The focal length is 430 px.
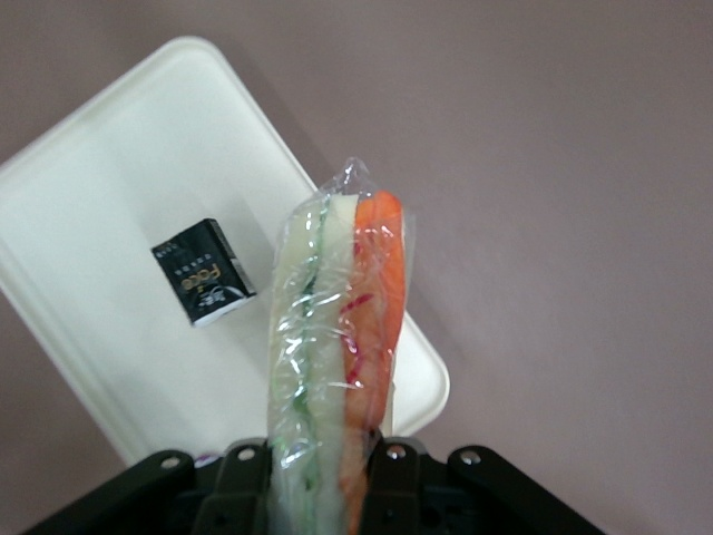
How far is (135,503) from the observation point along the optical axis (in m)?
0.091

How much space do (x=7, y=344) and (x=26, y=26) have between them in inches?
10.83

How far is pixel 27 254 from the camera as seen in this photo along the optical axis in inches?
14.45

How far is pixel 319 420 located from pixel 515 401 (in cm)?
28.4

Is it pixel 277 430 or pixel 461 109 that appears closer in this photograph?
pixel 277 430

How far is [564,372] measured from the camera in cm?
36.4

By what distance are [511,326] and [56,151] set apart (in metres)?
0.417

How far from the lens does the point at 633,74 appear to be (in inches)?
14.06

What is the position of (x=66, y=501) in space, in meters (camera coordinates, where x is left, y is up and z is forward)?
(0.259, -0.205, 0.373)

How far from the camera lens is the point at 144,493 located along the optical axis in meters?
0.094

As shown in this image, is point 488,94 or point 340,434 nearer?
point 340,434

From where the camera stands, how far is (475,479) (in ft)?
0.319

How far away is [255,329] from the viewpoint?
1.203 feet

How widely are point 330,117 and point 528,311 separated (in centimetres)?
23.5

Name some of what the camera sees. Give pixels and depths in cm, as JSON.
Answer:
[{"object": "sandwich", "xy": [335, 336], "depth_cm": 14.3}, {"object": "black packet", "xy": [203, 273], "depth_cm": 33.7}, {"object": "tray", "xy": [101, 223], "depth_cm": 36.6}]

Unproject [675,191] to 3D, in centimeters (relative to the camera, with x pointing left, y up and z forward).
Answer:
(-26.5, 6.5, 35.9)

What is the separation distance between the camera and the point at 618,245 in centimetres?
36.1

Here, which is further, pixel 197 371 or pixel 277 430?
pixel 197 371
